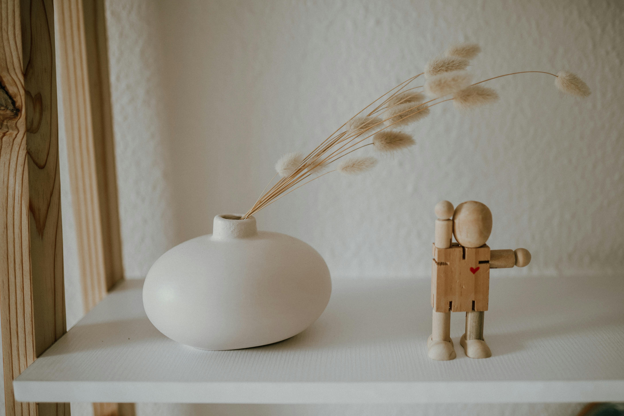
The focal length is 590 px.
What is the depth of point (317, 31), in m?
0.618
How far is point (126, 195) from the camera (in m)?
0.648
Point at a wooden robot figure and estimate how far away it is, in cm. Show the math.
Position in the image: (464, 275)
Edge pixels: (453, 358), (472, 201)
Apparent span = √((472 − 453)² + (358 − 201)²) = 158 px
Physical span ≈ 11.9 cm
Distance from the camera = focal length × physical span ÷ apparent span = 590 × 11.9 ÷ 158 = 44.4 cm
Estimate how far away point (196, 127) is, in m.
0.635
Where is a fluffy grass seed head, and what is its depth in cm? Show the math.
Position in the image: (405, 114)
Edge pixels: (385, 118), (429, 108)
Apparent span = √((429 − 385)² + (118 − 108)²) = 45 px
Physical span ≈ 3.5 cm
Distance from the camera = focal length × physical span ÷ apparent span = 590 × 3.5 ÷ 45 = 45.9 cm
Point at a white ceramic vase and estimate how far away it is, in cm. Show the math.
Position in the image: (236, 287)
Edge pixels: (143, 297), (328, 278)
Apparent span = √((328 − 143)² + (297 − 278)²) = 186 px
Physical span ≈ 14.3 cm
Distance from the camera = focal length × physical span ÷ apparent span = 590 × 14.3 ÷ 186 = 45.4 cm
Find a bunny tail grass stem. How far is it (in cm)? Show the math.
Position in the image: (321, 151)
Edge pixels: (246, 216), (422, 73)
Apparent span = √((422 − 246)² + (216 − 73)²) = 227 px
Physical span ≈ 18.6 cm
Distance from the camera = focal length × physical span ÷ apparent span = 590 × 18.6 ÷ 227 = 48.3 cm
